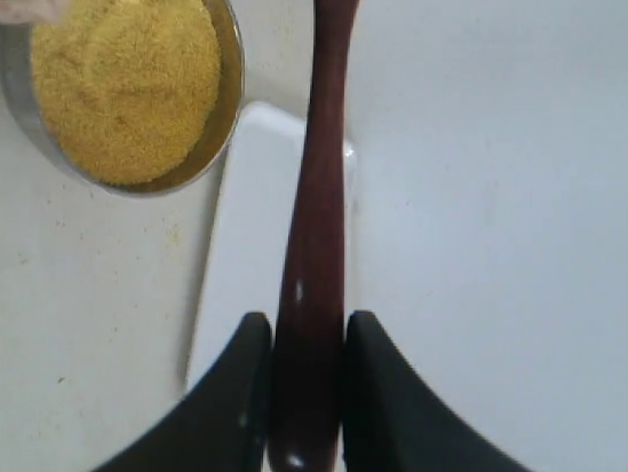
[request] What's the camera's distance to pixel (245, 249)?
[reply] around 18.7 inches
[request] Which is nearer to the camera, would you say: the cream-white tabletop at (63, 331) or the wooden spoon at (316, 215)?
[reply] the wooden spoon
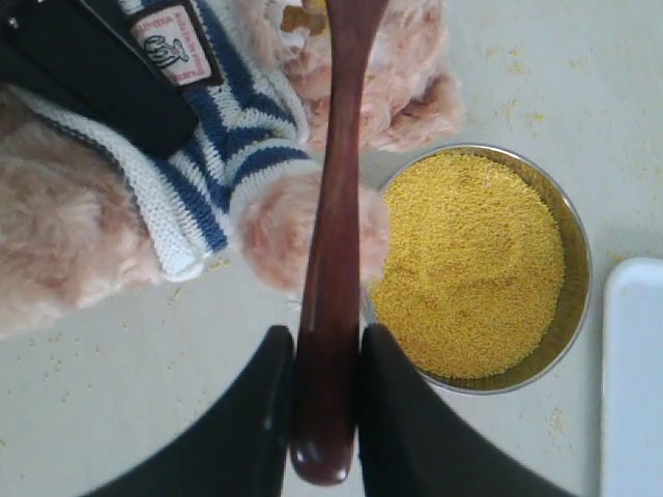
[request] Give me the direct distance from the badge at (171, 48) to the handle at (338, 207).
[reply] around 4.6 inches
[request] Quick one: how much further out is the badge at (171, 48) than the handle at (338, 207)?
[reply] around 3.1 inches
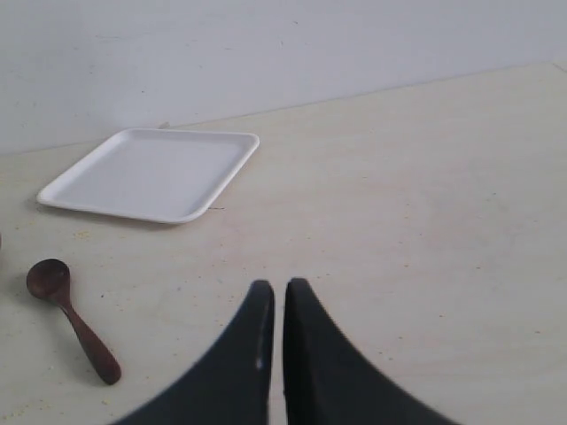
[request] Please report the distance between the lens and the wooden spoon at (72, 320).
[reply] around 15.3 inches
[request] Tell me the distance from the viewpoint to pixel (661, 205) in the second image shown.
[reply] around 15.5 inches
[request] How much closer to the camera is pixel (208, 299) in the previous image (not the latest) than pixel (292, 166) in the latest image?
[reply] 9.1 inches
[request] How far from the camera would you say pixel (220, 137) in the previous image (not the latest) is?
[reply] around 7.6 inches
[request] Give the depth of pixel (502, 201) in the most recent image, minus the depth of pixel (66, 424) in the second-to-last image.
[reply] 5.3 inches
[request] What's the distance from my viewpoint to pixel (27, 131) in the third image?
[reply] around 27.9 inches
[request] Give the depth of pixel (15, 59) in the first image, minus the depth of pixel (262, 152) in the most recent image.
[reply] -13.3 inches
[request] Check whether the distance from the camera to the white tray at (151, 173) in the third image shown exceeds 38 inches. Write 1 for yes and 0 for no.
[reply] 0
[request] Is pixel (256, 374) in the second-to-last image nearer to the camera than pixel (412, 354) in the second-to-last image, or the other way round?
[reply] pixel (256, 374) in the second-to-last image
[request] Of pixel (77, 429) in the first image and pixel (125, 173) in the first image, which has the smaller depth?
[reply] pixel (125, 173) in the first image
